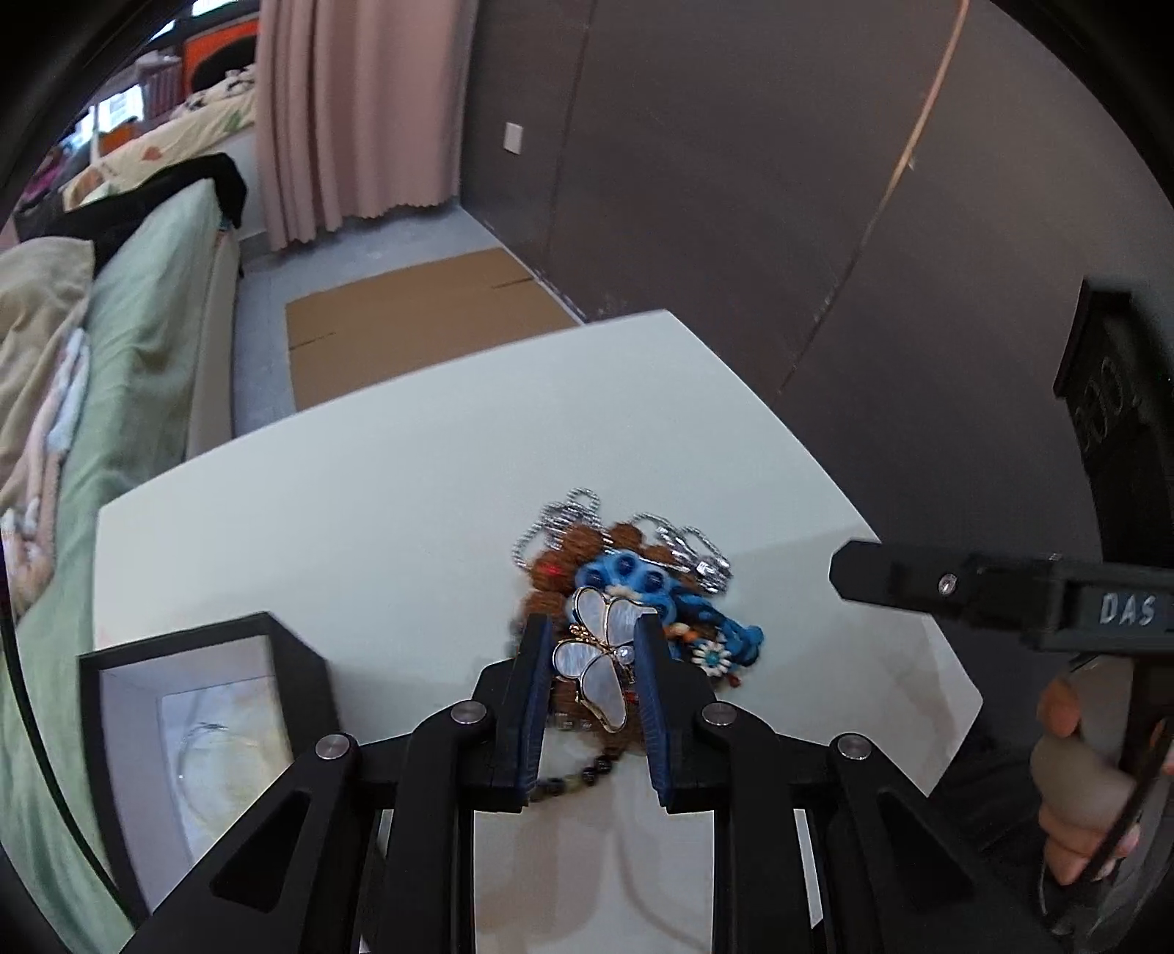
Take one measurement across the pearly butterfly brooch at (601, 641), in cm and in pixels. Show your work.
Physical size ≈ 3.3 cm
Edge pixels: (584, 705), (613, 597)
Size in the image = sqrt((613 - 584)^2 + (705 - 597)^2) = 112 px
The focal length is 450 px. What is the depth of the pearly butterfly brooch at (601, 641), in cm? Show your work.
Distance = focal length * physical size / size in the image = 450 * 3.3 / 112 = 13.3 cm
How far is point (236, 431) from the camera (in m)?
0.715
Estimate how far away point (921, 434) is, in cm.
46.8
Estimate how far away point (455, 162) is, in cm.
117.4
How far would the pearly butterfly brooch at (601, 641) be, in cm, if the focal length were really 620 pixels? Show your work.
Distance = focal length * physical size / size in the image = 620 * 3.3 / 112 = 18.3 cm
